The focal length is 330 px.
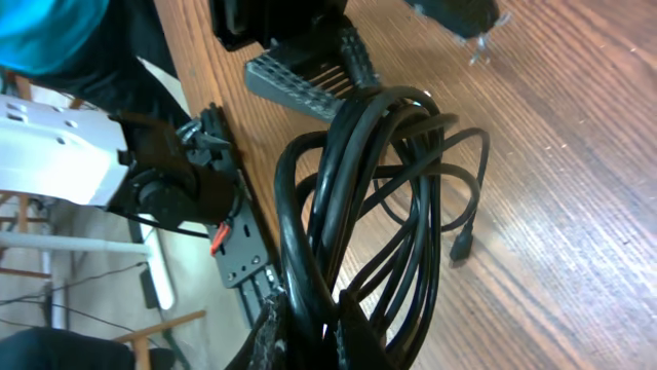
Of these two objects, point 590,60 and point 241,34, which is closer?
point 241,34

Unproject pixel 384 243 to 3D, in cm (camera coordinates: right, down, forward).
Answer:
(5.6, 5.7, 31.9)

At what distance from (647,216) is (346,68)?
0.776ft

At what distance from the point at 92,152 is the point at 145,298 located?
5.895ft

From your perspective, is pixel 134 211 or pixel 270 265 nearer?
pixel 134 211

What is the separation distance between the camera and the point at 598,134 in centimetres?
25.5

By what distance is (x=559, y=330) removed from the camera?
241 mm

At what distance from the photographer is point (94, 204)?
0.26 m

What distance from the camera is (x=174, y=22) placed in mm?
613

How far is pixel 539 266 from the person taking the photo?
255mm

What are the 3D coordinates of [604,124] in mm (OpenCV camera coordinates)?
(215, -45, 255)

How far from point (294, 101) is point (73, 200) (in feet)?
0.69

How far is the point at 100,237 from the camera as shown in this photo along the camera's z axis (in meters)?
2.04

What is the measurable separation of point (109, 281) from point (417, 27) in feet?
7.38

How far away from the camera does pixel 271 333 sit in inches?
2.62

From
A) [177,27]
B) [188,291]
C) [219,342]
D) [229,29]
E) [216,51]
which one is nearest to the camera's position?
[229,29]

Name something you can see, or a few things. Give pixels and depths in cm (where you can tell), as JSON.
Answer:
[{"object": "small plug", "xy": [461, 248], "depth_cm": 28.2}, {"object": "black clamp", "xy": [298, 84], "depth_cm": 16.4}, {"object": "cables", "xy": [358, 206]}]

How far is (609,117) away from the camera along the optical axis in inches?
10.01
